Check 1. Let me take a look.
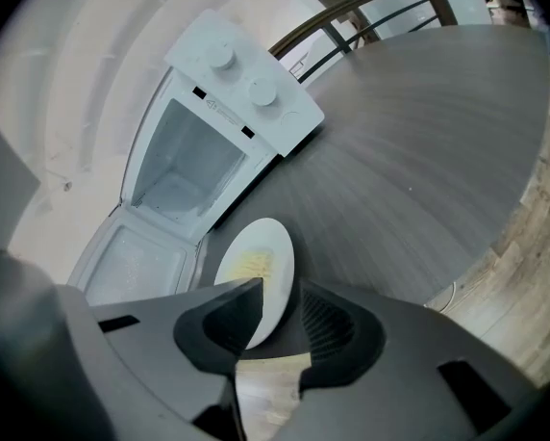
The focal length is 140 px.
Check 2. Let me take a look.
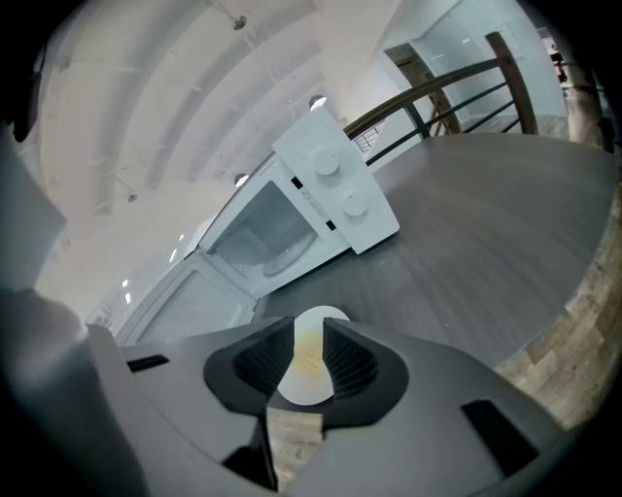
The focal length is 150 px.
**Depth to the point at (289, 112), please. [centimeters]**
Approximately 349.1 centimetres

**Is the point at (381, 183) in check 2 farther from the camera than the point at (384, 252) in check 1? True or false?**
True

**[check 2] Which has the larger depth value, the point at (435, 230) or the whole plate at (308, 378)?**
The point at (435, 230)

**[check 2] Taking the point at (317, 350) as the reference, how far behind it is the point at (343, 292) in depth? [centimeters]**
Approximately 6.1 centimetres

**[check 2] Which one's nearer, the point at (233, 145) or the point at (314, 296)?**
The point at (314, 296)

